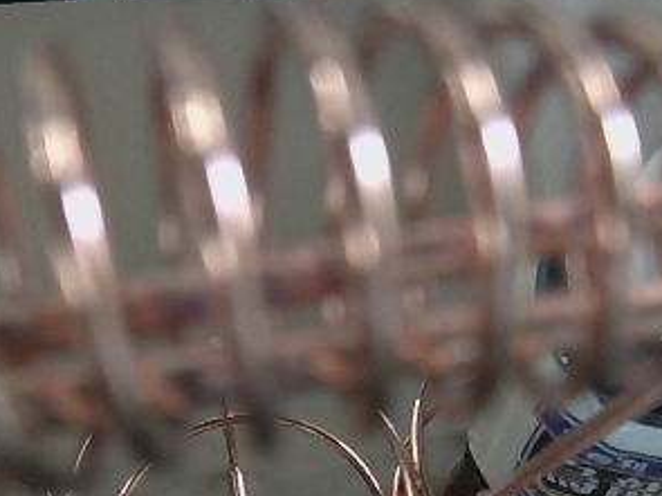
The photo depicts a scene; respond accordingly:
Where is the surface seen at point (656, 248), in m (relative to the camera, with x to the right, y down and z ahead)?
(0.020, 0.000, 0.066)

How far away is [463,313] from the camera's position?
0.201ft

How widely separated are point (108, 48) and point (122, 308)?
410mm

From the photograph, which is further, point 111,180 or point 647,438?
point 111,180

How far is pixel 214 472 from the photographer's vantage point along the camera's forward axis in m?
0.37

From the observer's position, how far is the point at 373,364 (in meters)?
0.06

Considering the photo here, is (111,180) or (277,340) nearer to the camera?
(277,340)

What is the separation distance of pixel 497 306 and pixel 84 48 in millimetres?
417

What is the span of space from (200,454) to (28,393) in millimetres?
314

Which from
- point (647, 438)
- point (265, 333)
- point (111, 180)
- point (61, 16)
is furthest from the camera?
point (61, 16)

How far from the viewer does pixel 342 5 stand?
1.531 feet

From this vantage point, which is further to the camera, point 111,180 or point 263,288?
point 111,180

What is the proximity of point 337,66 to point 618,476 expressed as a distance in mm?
138

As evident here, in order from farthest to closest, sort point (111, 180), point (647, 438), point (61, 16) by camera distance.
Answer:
point (61, 16), point (111, 180), point (647, 438)

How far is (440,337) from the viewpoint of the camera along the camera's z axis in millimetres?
61

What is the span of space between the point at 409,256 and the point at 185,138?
16 mm

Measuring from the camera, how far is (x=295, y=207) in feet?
1.38

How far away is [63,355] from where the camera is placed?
62 millimetres

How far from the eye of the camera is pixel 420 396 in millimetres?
366

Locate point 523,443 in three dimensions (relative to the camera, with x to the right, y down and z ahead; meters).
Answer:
(0.042, 0.043, 0.230)

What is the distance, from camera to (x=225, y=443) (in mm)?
372

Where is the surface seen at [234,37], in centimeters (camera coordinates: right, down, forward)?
(-4.2, -9.0, 45.6)
